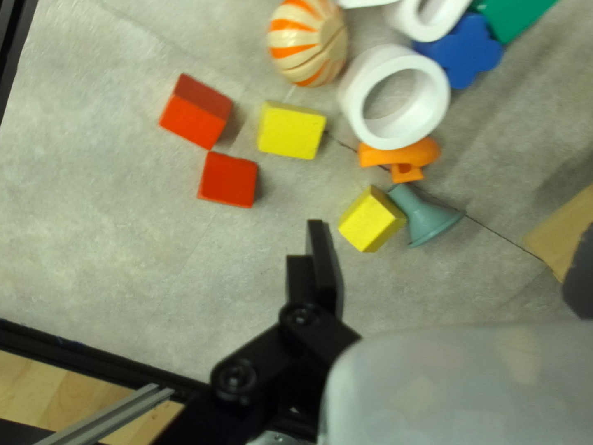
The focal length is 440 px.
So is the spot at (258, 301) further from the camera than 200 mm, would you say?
yes
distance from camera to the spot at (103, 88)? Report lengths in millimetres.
roughly 303 mm
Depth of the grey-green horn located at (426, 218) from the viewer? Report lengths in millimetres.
roughly 359 mm
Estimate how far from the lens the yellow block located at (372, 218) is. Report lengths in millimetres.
roughly 349 mm
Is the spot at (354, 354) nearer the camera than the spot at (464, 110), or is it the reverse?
the spot at (354, 354)
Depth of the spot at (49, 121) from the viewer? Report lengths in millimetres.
roughly 310 mm
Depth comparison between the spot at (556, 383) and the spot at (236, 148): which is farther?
the spot at (236, 148)
